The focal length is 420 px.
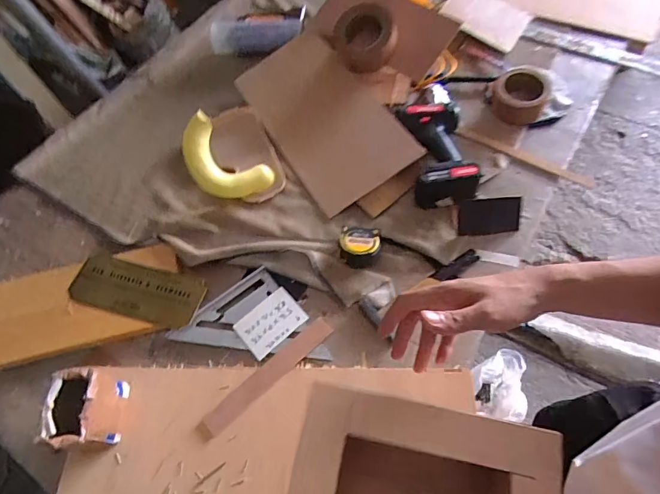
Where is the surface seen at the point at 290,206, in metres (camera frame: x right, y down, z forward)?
(-0.071, -0.072, 0.754)

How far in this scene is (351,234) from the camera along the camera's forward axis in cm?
68.0

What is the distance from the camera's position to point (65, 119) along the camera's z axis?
1.142m

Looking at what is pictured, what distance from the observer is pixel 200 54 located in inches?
39.06

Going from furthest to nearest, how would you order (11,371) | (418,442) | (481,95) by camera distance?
1. (481,95)
2. (11,371)
3. (418,442)

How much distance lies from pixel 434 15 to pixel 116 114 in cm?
70.2

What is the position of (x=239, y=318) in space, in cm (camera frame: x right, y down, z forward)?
(-14.0, 11.2, 65.7)

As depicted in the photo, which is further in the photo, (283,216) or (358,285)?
(283,216)

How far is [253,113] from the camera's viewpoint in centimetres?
85.5

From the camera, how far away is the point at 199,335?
64.4cm

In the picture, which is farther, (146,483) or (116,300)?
(116,300)

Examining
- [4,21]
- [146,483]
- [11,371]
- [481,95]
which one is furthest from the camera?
[4,21]

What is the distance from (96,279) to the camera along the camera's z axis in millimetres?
691

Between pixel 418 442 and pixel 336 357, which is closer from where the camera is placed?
pixel 418 442

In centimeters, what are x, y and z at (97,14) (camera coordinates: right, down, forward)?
(-79.6, -79.7, 144.7)

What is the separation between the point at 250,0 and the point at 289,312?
860mm

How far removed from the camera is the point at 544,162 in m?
0.765

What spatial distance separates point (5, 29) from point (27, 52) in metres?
0.072

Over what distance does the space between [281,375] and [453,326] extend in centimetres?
32.9

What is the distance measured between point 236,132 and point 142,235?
27.1 cm

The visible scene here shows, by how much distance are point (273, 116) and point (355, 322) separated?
18.03 inches

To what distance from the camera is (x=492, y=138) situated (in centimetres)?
79.4

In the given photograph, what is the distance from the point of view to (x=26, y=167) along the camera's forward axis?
0.835m
